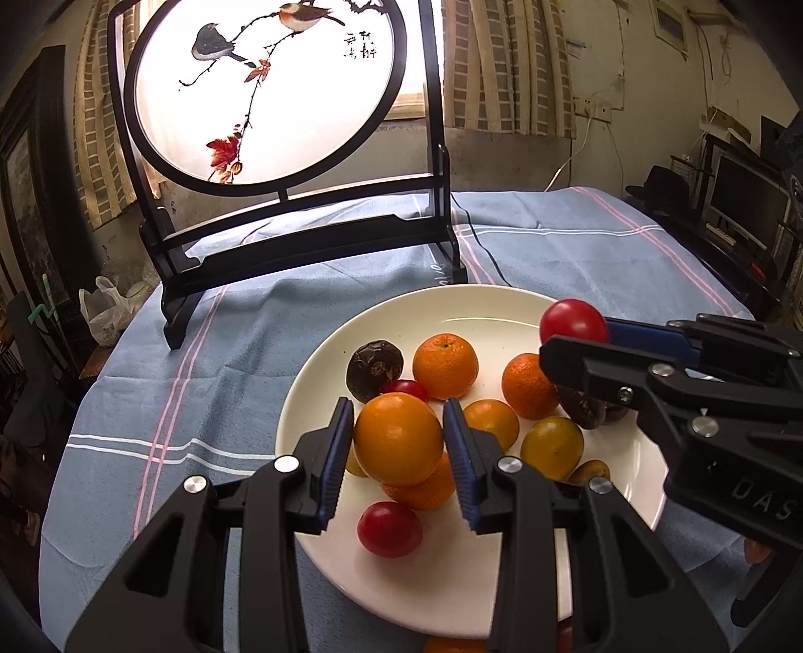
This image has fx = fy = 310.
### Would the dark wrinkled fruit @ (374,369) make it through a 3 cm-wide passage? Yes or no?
no

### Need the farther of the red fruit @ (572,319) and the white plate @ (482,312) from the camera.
Of the two, the red fruit @ (572,319) and the white plate @ (482,312), the farther is the white plate.

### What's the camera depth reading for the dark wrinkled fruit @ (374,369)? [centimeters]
The range from the camera to the dark wrinkled fruit @ (374,369) is 18.8 cm.

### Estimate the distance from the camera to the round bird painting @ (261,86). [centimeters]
In camera coordinates, the round bird painting @ (261,86) has a depth of 20.7 cm.

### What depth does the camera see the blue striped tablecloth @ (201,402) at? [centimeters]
Looking through the camera, the blue striped tablecloth @ (201,402) is about 22.5 cm away.

